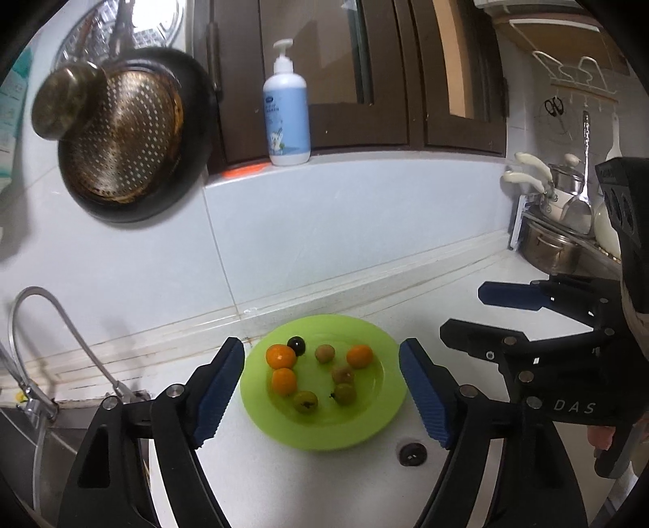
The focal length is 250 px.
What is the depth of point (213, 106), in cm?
22.2
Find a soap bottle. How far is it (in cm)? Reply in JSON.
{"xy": [284, 90], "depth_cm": 24.7}
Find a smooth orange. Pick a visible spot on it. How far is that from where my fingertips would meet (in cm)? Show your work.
Where the fingertips would meet: at (320, 340), depth ≈ 13.1 cm
Smooth orange: at (280, 356), depth ≈ 31.0 cm
Forward = object depth − fingertip depth = 31.0 − 13.1 = 17.9 cm
Right of the fingertips ≈ -5.3 cm
Down from the fingertips ≈ 7.0 cm
Total distance = √(forward² + right² + down²) = √(17.9² + (-5.3)² + 7.0²) = 19.9 cm
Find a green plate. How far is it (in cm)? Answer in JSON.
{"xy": [334, 426], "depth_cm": 24.5}
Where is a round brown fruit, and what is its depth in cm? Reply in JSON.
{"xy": [325, 352], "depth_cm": 32.6}
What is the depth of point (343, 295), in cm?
41.7
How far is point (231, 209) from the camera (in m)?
0.299
